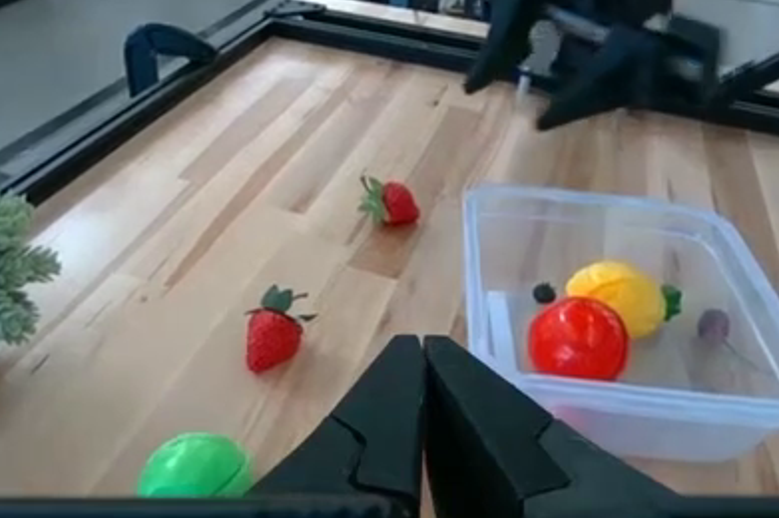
Judging by the camera image, is 'the gripper is not to the right of the strawberry seen at (273, 339)' true or false? Answer: false
To approach the red tomato seen at (578, 339) from its side facing away from the gripper, should you come in from the left or right, in the camera's view? Answer: right
Would tapping the red tomato seen at (578, 339) from the left move it closer to the middle of the image? Answer: no
